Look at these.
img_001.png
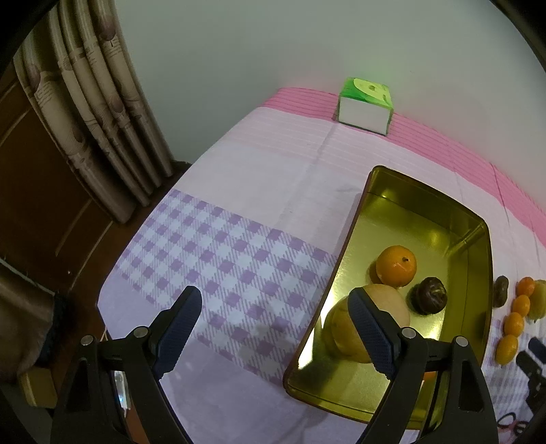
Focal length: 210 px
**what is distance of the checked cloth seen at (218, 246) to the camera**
0.217 m

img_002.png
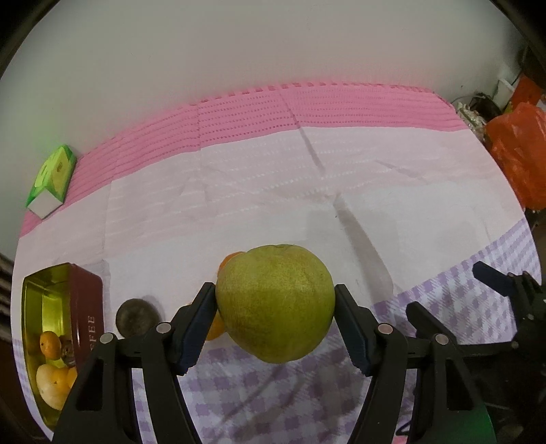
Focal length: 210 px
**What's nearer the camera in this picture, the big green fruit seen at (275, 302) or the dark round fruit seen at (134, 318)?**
The big green fruit

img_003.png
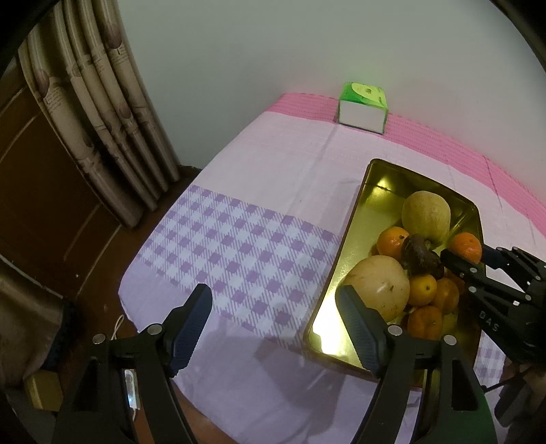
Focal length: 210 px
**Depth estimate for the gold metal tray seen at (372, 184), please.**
0.266 m

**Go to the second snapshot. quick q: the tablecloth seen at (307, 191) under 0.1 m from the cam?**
No

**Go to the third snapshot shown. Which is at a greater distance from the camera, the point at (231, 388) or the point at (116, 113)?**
The point at (116, 113)

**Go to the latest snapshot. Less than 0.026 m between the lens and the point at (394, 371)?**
No

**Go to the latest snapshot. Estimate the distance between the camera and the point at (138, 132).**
0.701 m

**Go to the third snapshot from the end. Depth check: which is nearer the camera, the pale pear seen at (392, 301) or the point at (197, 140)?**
The pale pear seen at (392, 301)

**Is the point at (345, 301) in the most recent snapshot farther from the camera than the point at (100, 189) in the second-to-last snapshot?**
No

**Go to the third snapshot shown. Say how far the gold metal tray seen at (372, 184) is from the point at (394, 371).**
0.262 m

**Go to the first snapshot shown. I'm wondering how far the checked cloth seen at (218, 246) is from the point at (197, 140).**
0.715 m

